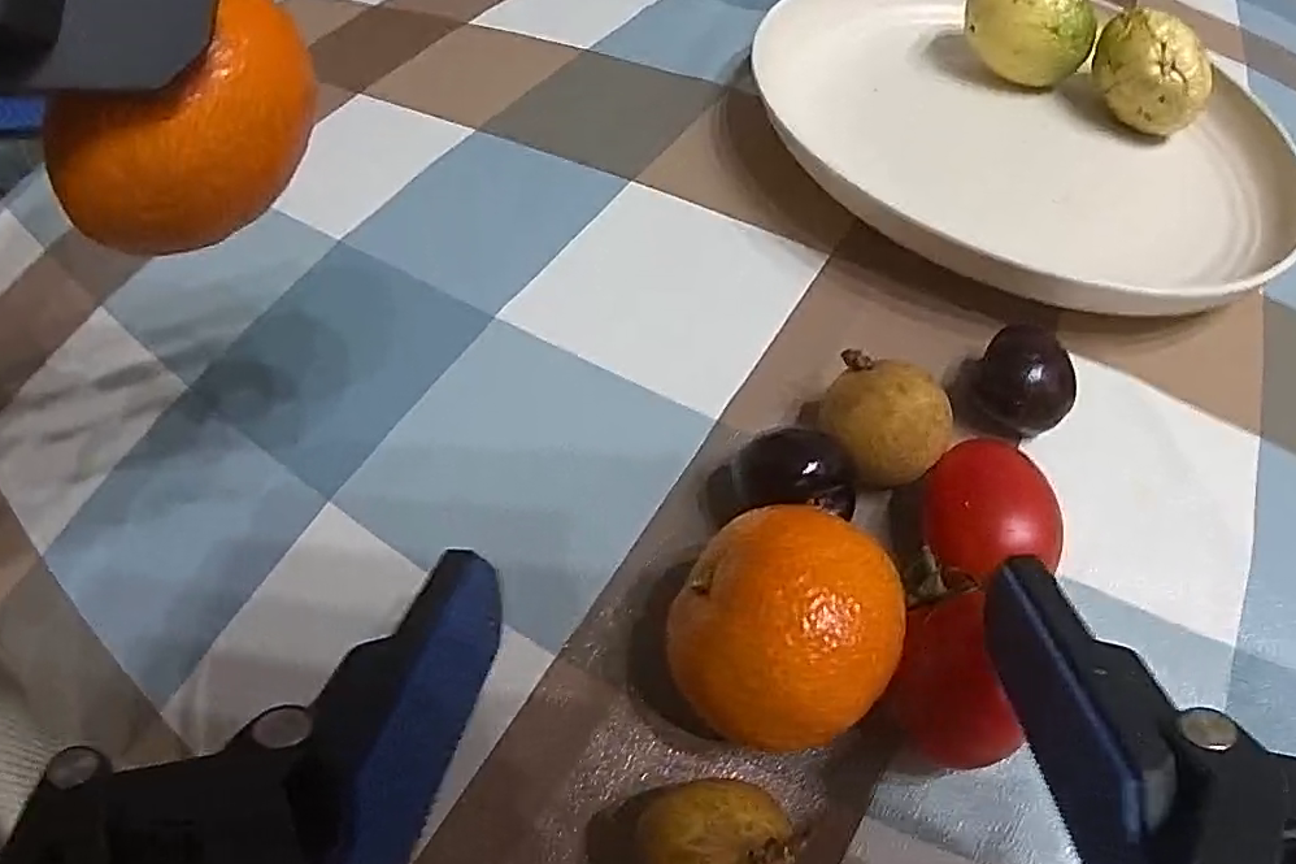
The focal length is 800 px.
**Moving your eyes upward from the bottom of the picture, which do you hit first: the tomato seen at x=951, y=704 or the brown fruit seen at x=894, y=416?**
The tomato.

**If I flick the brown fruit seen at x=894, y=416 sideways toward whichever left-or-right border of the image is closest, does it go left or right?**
Right.

